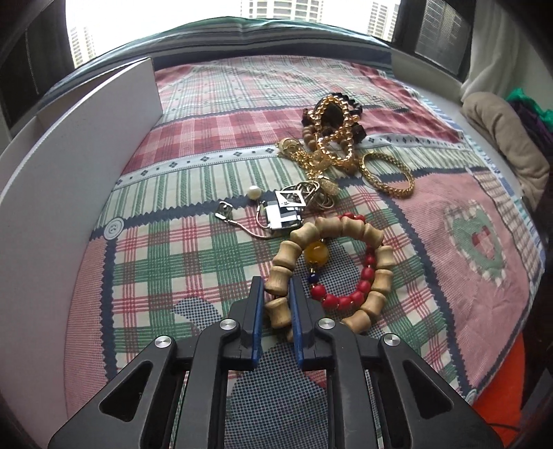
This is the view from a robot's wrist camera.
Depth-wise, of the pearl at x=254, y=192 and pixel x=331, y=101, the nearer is the pearl at x=254, y=192.
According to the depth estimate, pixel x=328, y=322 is 7.4 cm from the camera.
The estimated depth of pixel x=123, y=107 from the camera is 16.0 cm.
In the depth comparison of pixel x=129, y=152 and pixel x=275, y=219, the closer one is pixel x=275, y=219.
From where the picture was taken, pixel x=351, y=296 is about 12.4 cm away.
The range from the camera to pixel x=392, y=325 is 11.6 cm.
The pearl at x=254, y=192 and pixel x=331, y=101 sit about 14.1 cm from each other.
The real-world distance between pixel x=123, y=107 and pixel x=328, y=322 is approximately 26.4 cm.
